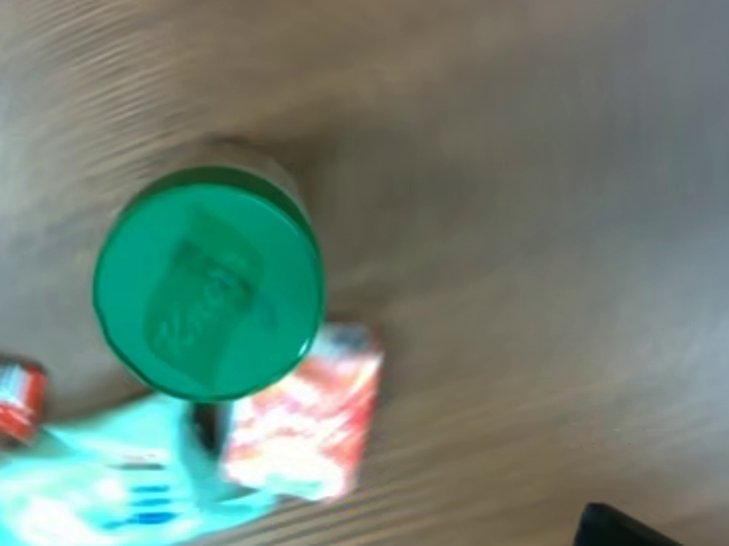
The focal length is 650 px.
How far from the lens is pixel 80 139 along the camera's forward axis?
234 mm

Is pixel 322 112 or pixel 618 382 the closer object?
pixel 322 112

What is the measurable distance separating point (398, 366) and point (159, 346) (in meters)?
0.14

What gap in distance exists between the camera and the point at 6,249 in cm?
24.3

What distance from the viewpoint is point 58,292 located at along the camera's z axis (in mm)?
252

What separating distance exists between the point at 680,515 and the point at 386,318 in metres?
0.18

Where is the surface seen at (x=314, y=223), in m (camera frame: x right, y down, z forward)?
(-0.021, -0.020, 0.260)

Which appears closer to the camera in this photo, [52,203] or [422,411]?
[52,203]

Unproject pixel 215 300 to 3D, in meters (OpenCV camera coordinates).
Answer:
(-0.040, 0.007, 0.170)

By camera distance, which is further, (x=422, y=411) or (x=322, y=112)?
(x=422, y=411)

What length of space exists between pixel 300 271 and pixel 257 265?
12mm

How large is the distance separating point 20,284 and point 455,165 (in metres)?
0.18

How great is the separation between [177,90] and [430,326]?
0.14 m

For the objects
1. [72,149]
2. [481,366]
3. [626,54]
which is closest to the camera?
[72,149]

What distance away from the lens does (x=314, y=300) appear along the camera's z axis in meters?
0.17

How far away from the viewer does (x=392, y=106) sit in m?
0.25

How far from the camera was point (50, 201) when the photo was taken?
0.24m

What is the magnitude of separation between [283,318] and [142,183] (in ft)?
0.35

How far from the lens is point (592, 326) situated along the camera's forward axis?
0.29m

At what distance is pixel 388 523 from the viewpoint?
0.31 m

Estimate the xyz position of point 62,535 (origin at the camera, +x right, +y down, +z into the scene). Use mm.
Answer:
(-130, 114, 258)

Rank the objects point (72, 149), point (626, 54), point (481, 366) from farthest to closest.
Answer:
point (481, 366) → point (626, 54) → point (72, 149)

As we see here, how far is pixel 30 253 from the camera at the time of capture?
245 millimetres
